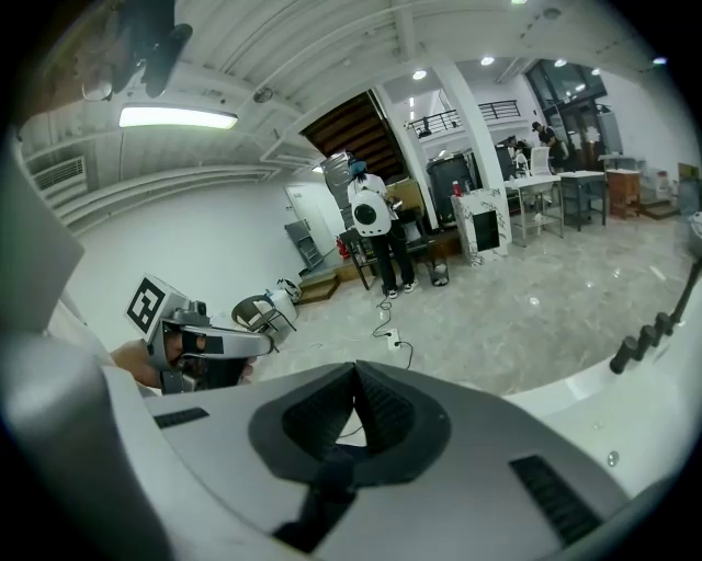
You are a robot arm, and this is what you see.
1. Which is nearest the camera out of pixel (290, 170) and pixel (459, 244)?
pixel (459, 244)
2. Which is more close to camera, pixel (371, 170) or pixel (484, 238)?
pixel (484, 238)
3. In this picture, how far from the camera is pixel (297, 350), in centimetres?
171
4. What is the true 3D distance from pixel (470, 159) to pixel (371, 170), in centimetres?
222
5. how far away is pixel (470, 159) from the camera in this shot
[centimetres]
183
6. Along the viewing direction, how far away is pixel (352, 254), in centimetres?
214
